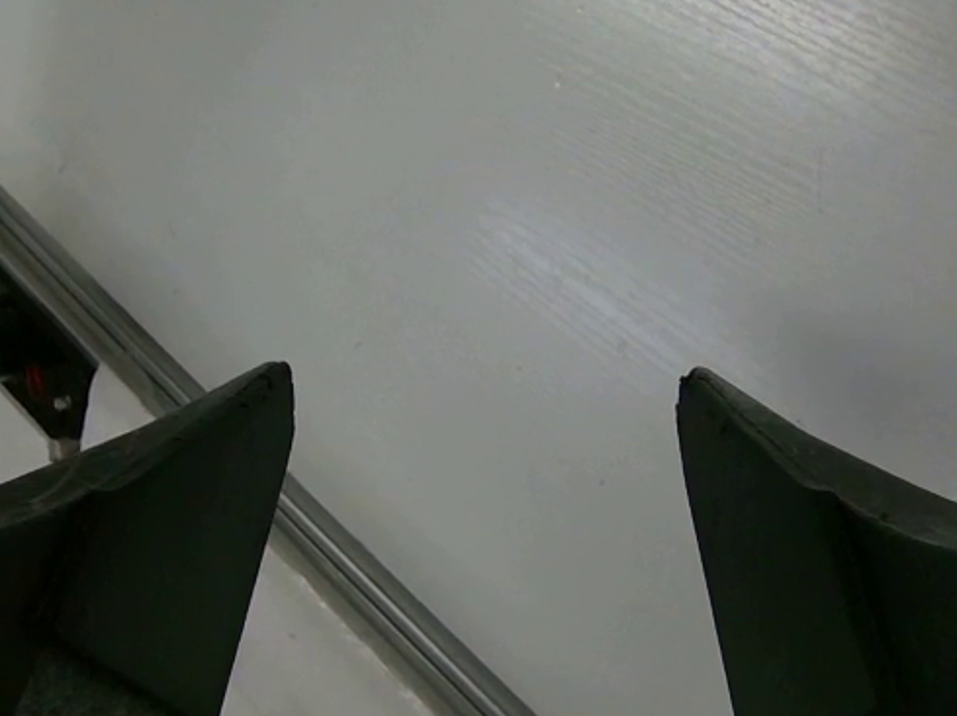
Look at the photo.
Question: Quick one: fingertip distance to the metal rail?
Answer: 32.0 centimetres.

